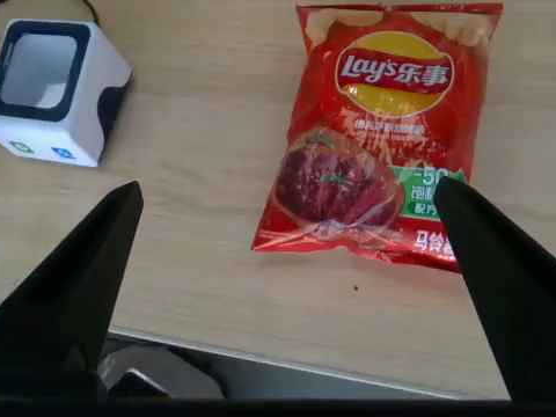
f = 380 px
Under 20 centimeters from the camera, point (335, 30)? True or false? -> false
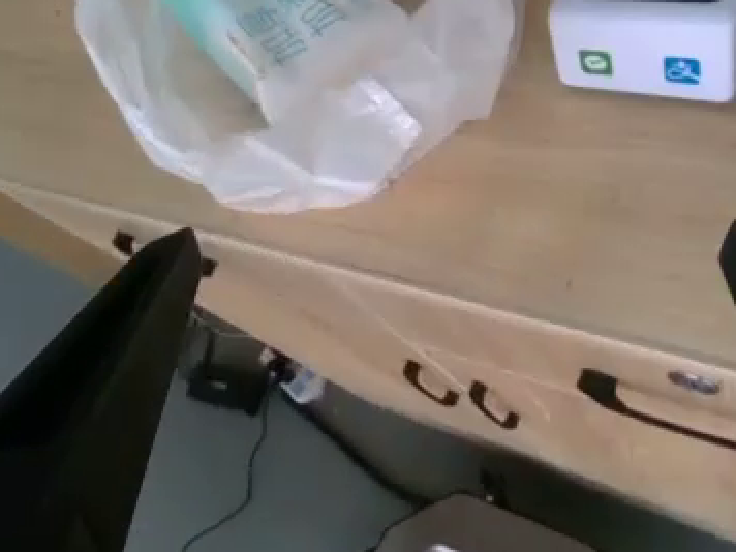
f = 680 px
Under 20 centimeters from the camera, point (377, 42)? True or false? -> false
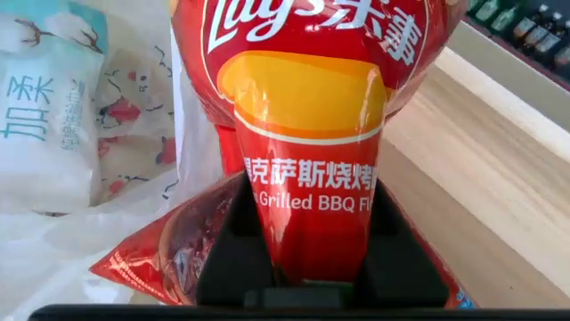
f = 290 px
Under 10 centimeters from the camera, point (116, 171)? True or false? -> false
